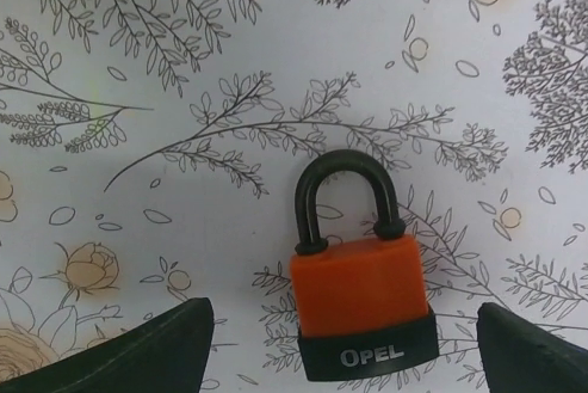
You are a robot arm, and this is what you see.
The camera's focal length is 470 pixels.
Query: Trimming the image upward from its lower edge, which of the orange OPEL padlock or the shackle is the last to be trimmed off?
Result: the shackle
Query: If this photo were flipped upside down, would the orange OPEL padlock appear above the shackle?
Result: yes
Query: To drag the shackle toward the middle of the image, which side of it do you hold, left or right?
Result: left
Query: If the shackle were pushed sideways toward the image's nearest edge, would it go left or right?
Result: right
